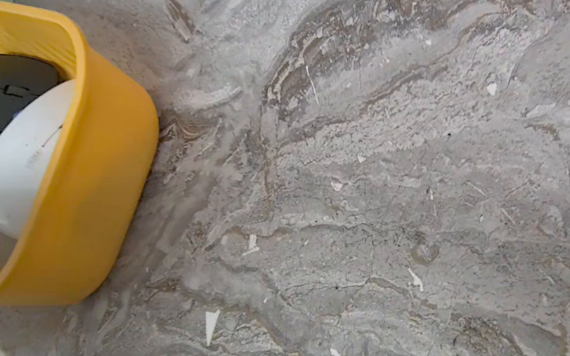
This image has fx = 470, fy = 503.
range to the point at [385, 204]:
246 millimeters
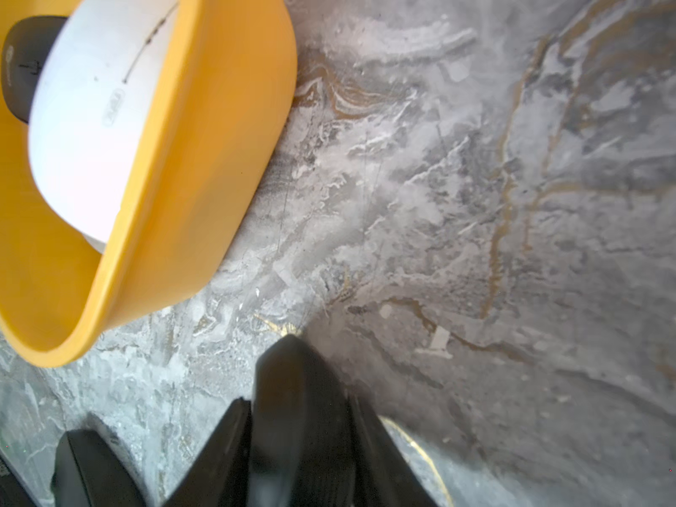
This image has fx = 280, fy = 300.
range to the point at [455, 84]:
98 millimeters
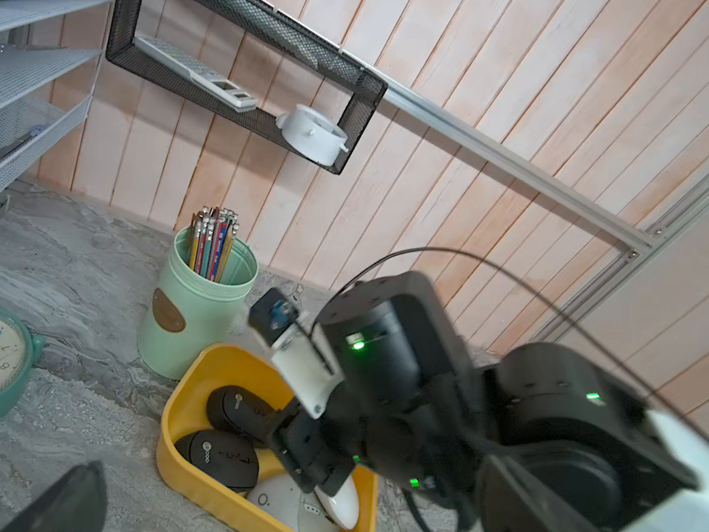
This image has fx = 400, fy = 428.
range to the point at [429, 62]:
626 millimeters
